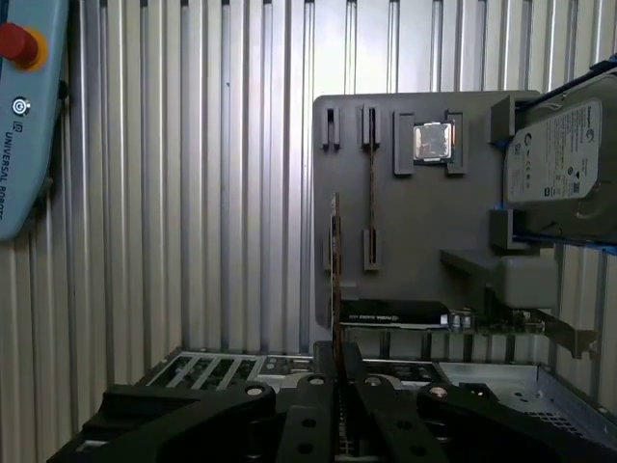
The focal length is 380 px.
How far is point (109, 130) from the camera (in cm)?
36.7
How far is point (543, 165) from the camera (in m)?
0.279
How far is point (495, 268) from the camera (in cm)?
23.5
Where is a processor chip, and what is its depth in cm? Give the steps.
Location: (434, 137)
Opposite edges: (433, 122), (433, 161)
Size in the image = 161 − 122 = 39 px
True size ≈ 3.4 cm
Distance from the camera = focal length × true size ÷ size in the image = 380 × 3.4 ÷ 39 = 33.1 cm
